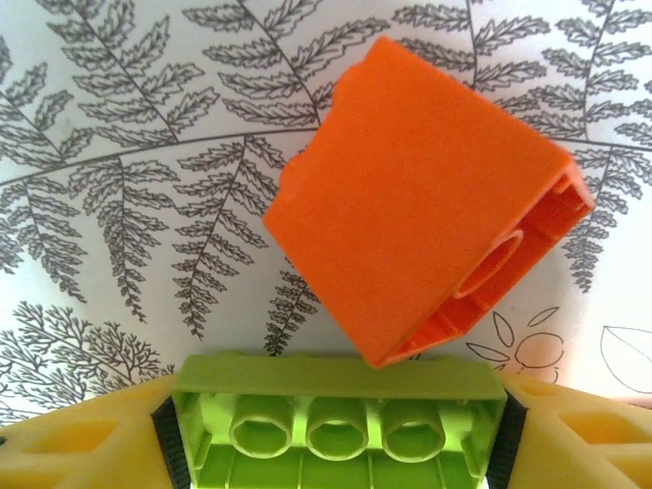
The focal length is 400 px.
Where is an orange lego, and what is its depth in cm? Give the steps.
Position in the image: (419, 194)
Opposite edges: (316, 293), (500, 109)
Size in pixels = √((500 − 316)² + (293 − 109)²) = 260 px
Physical size ≈ 3.1 cm
Depth = focal length × physical size ÷ size in pixels = 400 × 3.1 ÷ 260 = 4.8 cm
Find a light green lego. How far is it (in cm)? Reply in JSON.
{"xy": [336, 403], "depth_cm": 8.1}
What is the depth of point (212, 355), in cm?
8.9
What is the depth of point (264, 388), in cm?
7.7
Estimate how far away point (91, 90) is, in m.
0.065
